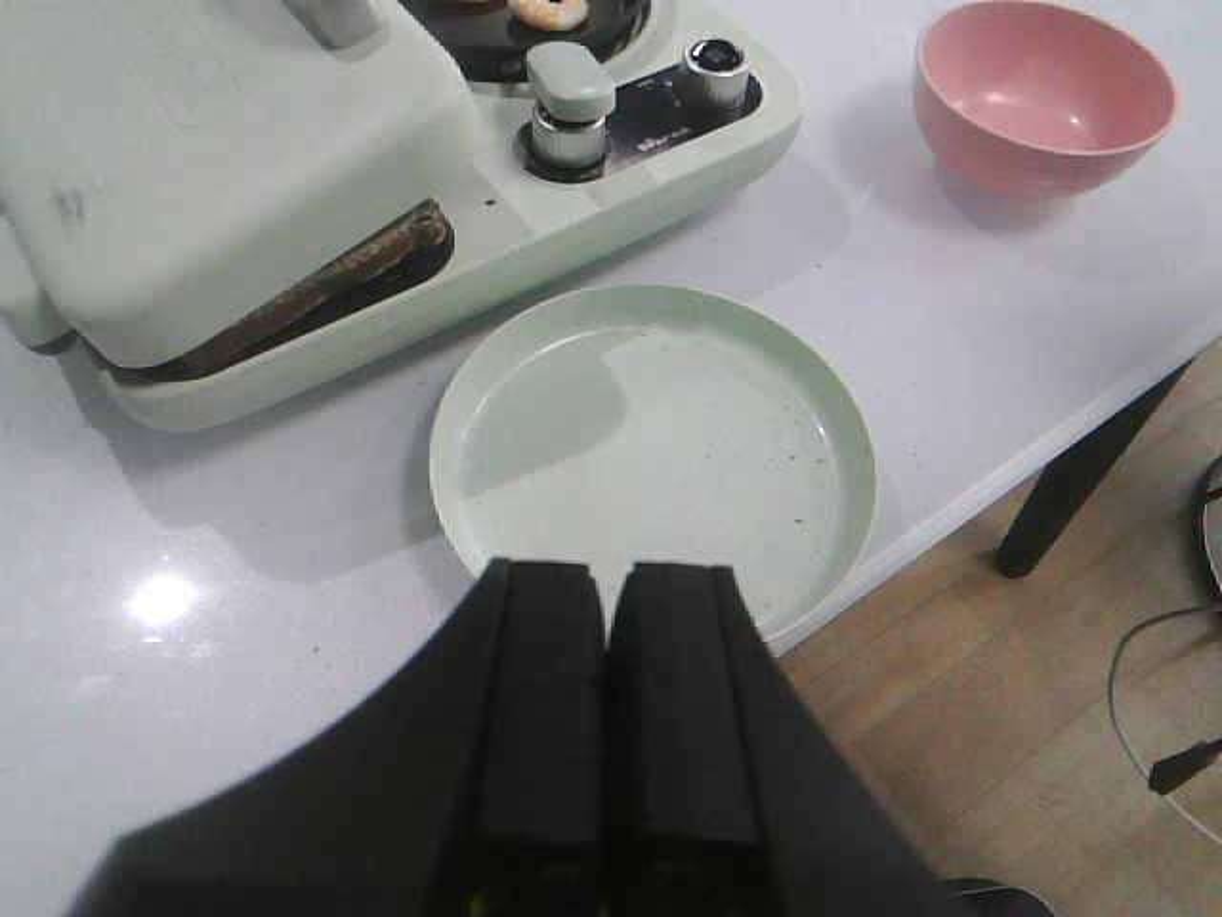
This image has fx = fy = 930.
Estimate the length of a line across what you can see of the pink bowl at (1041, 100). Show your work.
Actual size ≈ 13.2 cm
Edges: (915, 99), (1177, 99)
Size in pixels = 1177 - 915 = 262 px
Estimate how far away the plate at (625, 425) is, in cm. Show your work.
Actual size ≈ 18.4 cm
Edges: (436, 420), (876, 485)
Size in pixels = √((876 - 436)² + (485 - 420)²) = 445 px
Depth = focal length × actual size / size in pixels = 930 × 18.4 / 445 = 38.5 cm
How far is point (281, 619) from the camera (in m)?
0.36
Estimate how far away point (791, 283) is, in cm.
47.6
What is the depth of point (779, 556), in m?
0.38
